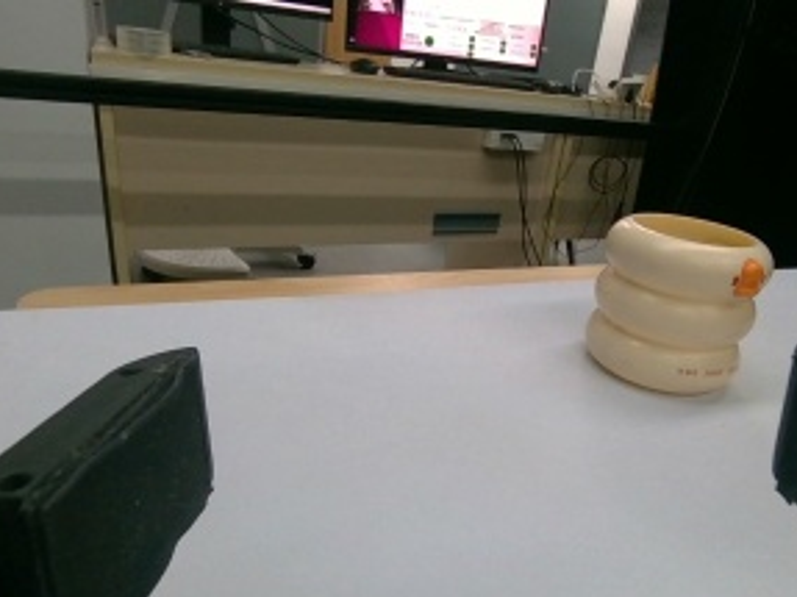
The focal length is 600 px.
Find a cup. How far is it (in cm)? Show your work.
Pixel: (684, 276)
Endpoints: (597, 281), (752, 325)
Apparent span = √((752 - 597)² + (325 - 281)²) = 161 px
Physical span ≈ 9.8 cm
Depth = focal length × physical span / apparent span = 600 × 9.8 / 161 = 36.5 cm
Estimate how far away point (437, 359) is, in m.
0.404
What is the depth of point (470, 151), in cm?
160.2
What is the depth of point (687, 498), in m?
0.296
